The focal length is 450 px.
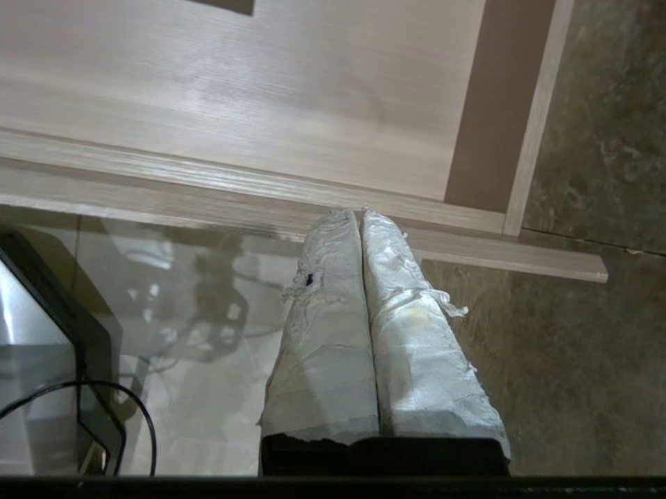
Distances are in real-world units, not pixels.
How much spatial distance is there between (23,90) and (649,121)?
542 mm

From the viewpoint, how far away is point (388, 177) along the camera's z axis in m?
0.488

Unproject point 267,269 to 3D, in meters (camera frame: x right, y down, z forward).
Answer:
(-0.106, 0.031, 0.712)

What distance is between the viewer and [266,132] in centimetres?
44.8

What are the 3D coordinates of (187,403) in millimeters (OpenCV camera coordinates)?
(-242, 255, 731)

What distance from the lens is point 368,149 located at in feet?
1.563

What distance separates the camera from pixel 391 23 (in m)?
0.457

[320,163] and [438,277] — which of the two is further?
[438,277]

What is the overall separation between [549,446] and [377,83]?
1.370ft

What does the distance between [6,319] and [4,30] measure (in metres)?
0.269

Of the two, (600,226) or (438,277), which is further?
(438,277)

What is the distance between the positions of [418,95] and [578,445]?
1.255 feet

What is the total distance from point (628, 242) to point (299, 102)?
0.329 metres

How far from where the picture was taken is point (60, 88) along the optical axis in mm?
395

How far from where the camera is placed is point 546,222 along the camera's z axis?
491mm

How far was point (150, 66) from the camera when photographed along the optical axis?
41.1 cm

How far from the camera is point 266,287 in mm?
717

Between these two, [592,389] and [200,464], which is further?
[200,464]

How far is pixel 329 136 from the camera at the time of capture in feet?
1.522

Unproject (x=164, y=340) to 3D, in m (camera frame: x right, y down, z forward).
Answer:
(-0.268, 0.144, 0.701)

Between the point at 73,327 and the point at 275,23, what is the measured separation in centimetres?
40.1
